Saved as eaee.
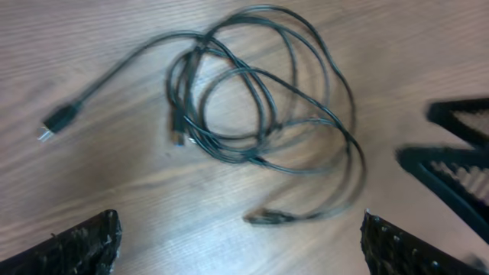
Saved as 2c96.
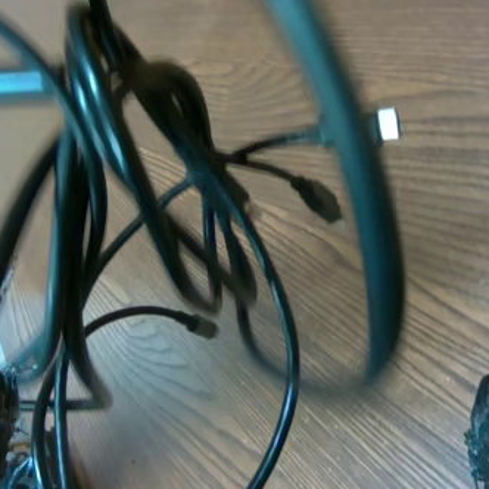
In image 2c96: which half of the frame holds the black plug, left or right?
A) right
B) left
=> A
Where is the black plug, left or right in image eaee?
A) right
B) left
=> B
